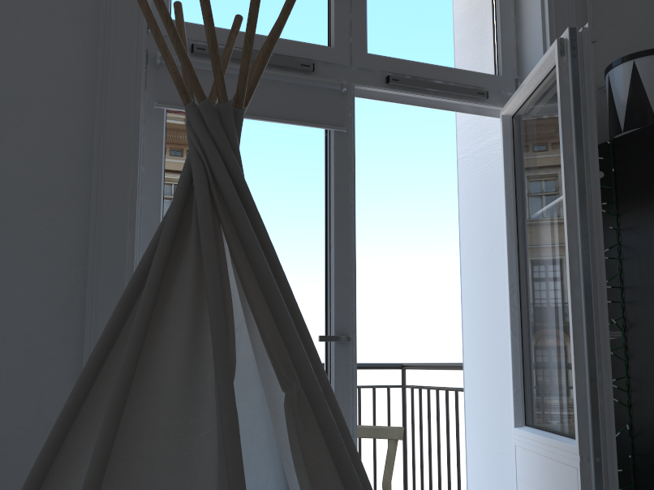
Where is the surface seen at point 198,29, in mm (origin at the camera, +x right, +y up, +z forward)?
(-366, 612, 2047)

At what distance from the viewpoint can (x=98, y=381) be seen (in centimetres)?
110

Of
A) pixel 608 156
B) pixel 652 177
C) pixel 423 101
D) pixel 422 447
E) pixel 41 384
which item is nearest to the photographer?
pixel 41 384

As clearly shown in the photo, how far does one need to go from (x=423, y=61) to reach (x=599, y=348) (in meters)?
1.10

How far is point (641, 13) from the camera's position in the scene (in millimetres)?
2549

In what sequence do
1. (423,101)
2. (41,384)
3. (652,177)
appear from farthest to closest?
(423,101) > (652,177) > (41,384)

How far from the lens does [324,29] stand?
2217 mm

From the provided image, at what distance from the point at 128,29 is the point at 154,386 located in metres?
1.11

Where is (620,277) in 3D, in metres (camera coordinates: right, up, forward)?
(0.85, -0.09, 2.08)

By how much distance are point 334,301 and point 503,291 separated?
70 cm

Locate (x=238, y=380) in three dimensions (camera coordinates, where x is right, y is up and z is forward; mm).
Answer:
(-153, -234, 1245)

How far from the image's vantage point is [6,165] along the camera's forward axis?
1.69 m

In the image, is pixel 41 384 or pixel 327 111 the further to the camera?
pixel 327 111

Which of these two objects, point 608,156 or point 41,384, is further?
point 608,156

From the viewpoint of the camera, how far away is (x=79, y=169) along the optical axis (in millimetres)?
1749

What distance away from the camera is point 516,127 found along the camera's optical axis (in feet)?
7.60

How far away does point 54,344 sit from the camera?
65.7 inches

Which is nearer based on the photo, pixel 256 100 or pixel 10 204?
pixel 10 204

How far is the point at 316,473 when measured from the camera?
39.4 inches

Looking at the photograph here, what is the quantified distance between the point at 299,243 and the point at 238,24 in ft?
2.68

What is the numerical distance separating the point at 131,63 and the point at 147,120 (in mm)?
191

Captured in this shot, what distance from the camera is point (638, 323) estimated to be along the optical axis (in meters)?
2.01

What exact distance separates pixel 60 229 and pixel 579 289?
49.5 inches
